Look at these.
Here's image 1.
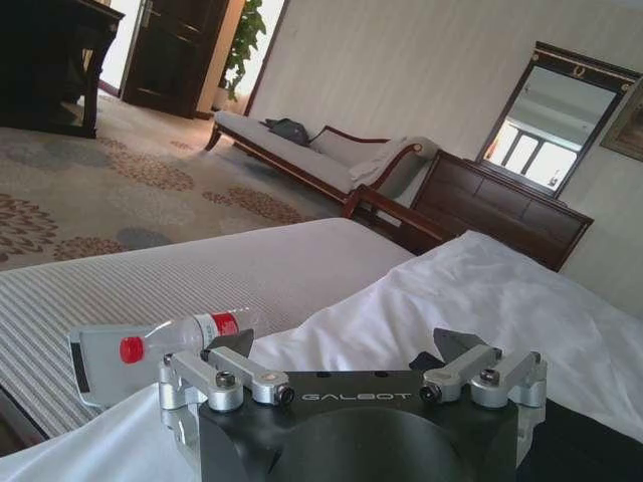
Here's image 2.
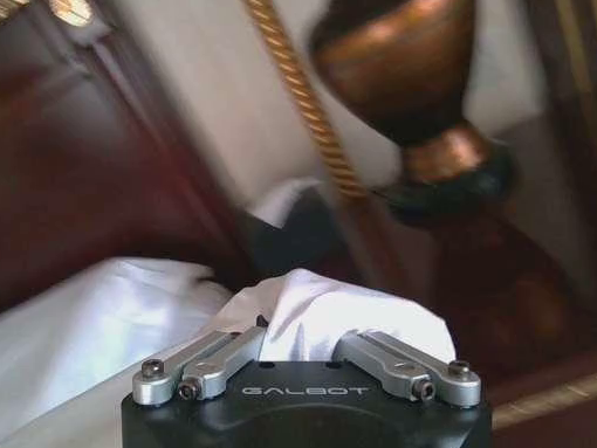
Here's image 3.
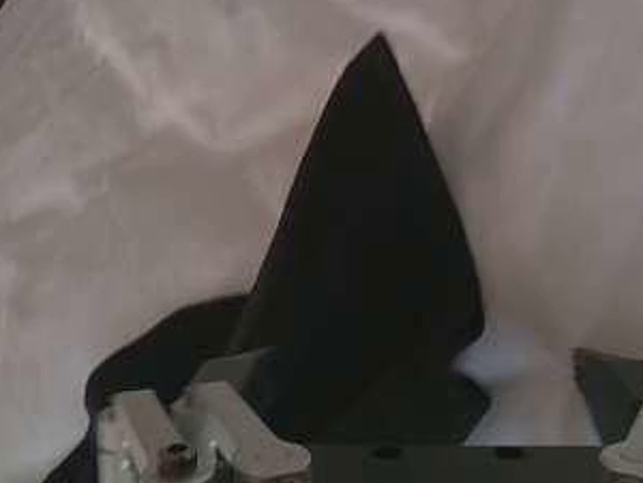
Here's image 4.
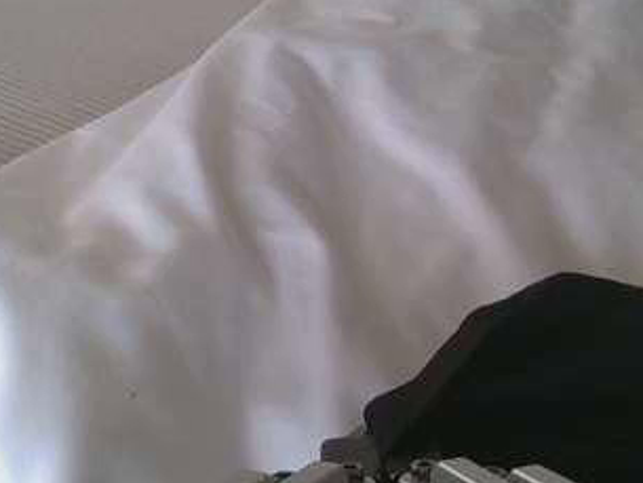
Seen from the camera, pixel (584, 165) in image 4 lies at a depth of forty-three centimetres.
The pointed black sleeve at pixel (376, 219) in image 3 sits twenty-seven centimetres from the camera.
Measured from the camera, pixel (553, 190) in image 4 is forty centimetres away.
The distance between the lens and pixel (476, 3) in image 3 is thirty-one centimetres.
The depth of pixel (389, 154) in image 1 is two hundred ninety-four centimetres.
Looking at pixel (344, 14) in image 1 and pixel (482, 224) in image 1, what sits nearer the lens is pixel (482, 224) in image 1.
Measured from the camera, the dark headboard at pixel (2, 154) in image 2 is seventy-five centimetres away.
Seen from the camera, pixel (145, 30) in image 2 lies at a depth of seventy-two centimetres.
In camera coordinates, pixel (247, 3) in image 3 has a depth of forty-seven centimetres.
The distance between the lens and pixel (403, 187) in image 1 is three hundred seventeen centimetres.
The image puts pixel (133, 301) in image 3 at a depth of forty-five centimetres.
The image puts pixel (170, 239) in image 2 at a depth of eighty-two centimetres.
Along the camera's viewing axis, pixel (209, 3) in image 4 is ninety-eight centimetres out.
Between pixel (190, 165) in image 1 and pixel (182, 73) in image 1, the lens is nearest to pixel (190, 165) in image 1.
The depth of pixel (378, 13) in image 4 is fifty-eight centimetres.
